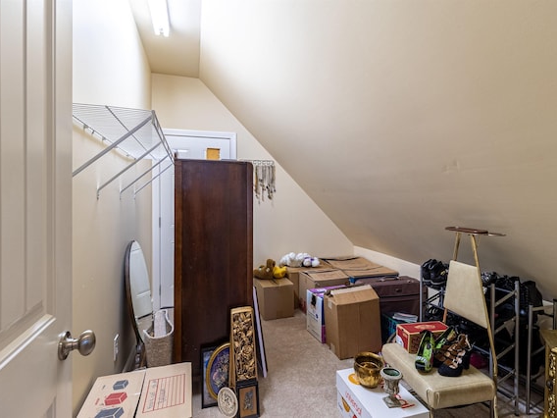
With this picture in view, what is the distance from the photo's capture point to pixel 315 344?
8.72 feet

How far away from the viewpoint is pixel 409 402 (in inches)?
60.1

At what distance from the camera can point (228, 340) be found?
2.00 m

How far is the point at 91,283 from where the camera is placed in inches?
62.1

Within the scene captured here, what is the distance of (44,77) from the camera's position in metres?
0.67

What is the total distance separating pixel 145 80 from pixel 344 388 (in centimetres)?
324

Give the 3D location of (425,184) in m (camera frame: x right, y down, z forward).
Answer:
(0.97, -0.16, 1.92)

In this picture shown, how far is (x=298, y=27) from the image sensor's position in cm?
170

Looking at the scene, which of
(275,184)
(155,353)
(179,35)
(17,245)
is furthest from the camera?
(275,184)

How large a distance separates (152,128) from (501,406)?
271 cm

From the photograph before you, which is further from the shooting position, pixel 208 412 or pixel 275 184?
pixel 275 184

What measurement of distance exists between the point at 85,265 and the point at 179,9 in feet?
6.32

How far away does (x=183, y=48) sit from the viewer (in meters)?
2.92

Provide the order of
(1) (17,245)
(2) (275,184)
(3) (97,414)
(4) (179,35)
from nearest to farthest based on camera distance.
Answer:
(1) (17,245) → (3) (97,414) → (4) (179,35) → (2) (275,184)

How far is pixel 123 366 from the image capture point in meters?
2.20

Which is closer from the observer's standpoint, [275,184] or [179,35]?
[179,35]

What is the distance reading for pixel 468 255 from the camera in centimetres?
232

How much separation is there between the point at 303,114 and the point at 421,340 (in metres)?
1.79

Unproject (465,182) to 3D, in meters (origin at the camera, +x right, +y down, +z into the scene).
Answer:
(1.07, -0.15, 1.65)

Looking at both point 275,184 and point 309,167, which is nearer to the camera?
point 309,167

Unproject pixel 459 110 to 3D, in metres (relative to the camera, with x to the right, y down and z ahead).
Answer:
(0.81, -0.44, 1.30)

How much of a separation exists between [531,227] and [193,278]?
2026mm

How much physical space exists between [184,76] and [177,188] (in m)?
2.25
